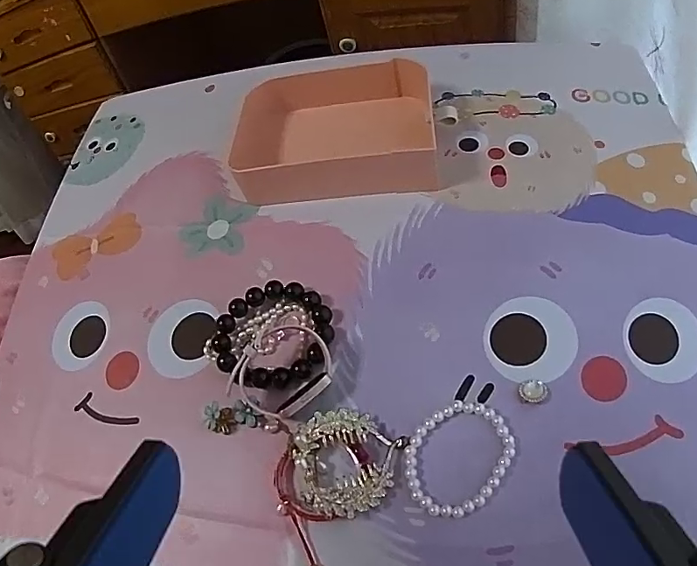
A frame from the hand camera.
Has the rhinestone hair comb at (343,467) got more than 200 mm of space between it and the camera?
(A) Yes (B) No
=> A
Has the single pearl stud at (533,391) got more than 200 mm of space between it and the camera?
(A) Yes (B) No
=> A
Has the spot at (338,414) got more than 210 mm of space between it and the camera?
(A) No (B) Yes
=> B
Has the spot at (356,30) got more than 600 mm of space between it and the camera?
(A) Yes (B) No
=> A
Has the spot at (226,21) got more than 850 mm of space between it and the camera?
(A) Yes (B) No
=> A
